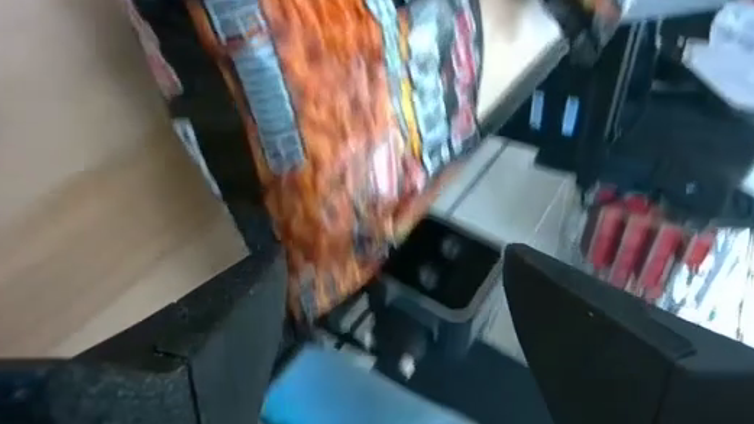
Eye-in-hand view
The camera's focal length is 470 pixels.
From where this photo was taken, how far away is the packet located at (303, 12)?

91 millimeters.

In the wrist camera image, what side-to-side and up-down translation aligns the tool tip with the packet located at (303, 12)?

Left: 20 millimeters, up: 55 millimeters.

